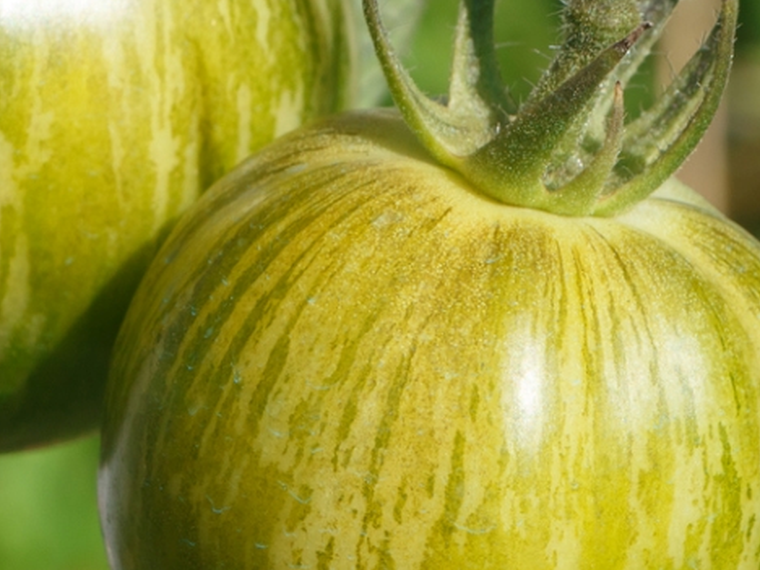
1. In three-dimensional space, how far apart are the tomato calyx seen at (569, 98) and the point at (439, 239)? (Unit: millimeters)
13 mm
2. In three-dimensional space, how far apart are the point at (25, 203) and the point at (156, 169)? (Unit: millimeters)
10 mm
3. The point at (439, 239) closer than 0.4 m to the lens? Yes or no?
yes
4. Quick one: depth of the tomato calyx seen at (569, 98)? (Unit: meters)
0.20 m
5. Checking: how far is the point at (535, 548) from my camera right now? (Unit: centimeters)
19 cm
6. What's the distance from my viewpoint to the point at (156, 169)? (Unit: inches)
9 in
